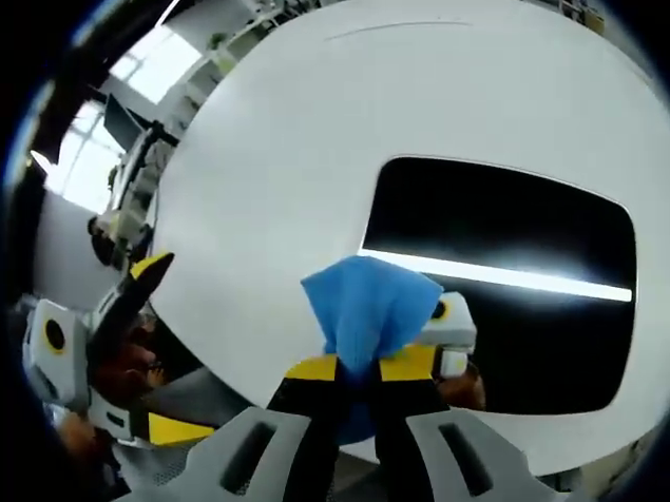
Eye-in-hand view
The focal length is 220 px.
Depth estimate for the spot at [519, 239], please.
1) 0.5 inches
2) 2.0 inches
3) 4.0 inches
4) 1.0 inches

3

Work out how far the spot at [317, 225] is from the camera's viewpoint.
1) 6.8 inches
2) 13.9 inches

1

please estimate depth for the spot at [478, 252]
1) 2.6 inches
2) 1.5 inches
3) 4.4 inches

3

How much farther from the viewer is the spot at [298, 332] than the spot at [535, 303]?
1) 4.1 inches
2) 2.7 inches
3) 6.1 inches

2

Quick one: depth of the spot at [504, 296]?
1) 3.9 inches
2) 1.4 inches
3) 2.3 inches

1

